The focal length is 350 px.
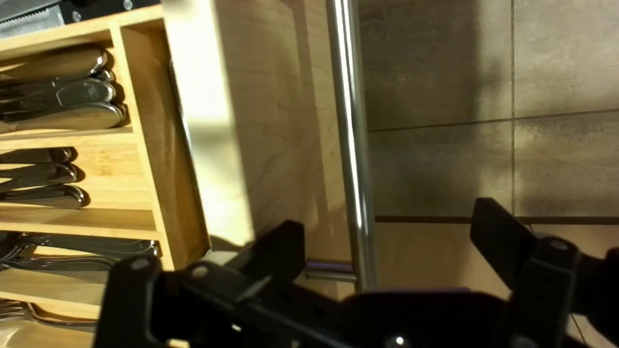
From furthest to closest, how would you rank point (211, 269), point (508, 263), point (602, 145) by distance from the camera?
1. point (602, 145)
2. point (508, 263)
3. point (211, 269)

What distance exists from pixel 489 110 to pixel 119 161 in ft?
2.585

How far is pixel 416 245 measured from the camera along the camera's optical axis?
72.4 cm

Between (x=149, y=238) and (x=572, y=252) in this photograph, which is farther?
(x=149, y=238)

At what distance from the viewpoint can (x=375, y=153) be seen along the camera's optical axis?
92.0 cm

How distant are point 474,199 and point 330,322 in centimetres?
88.3

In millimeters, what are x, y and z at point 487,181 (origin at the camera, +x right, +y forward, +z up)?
(419, 846, -17)

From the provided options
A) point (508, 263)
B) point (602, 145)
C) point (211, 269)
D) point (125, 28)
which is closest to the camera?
point (211, 269)

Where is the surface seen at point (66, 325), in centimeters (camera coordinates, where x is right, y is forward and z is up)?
(-21.2, 30.6, -13.0)

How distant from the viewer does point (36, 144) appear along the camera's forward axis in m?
0.239

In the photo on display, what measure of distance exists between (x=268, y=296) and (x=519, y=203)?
0.896 metres

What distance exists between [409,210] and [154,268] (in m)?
0.888

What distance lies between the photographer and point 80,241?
0.828 feet

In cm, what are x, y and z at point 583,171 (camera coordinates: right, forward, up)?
(59.2, 77.3, 0.7)

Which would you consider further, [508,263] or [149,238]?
[149,238]

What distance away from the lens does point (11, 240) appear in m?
0.280

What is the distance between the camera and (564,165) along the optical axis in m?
0.782

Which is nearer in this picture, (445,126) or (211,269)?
(211,269)

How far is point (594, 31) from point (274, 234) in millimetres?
860

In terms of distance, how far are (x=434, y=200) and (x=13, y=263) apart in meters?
0.828

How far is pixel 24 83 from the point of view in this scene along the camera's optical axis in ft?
0.747

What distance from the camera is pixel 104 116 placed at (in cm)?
21.2

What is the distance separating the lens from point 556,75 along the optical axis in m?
0.740
